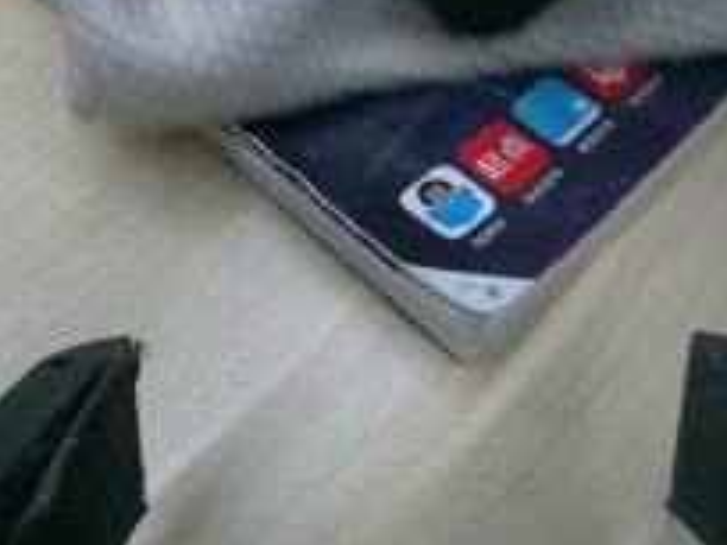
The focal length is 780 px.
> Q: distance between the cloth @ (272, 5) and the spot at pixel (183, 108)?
Estimated: 22 millimetres.
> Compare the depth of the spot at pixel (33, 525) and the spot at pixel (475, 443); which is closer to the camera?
The spot at pixel (33, 525).
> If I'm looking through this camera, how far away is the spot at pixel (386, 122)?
Roughly 136 millimetres.
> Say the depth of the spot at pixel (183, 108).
The depth is 130 millimetres.
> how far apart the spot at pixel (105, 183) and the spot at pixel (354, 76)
roughly 49 millimetres
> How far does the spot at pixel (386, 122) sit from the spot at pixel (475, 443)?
My estimate is 56 millimetres.
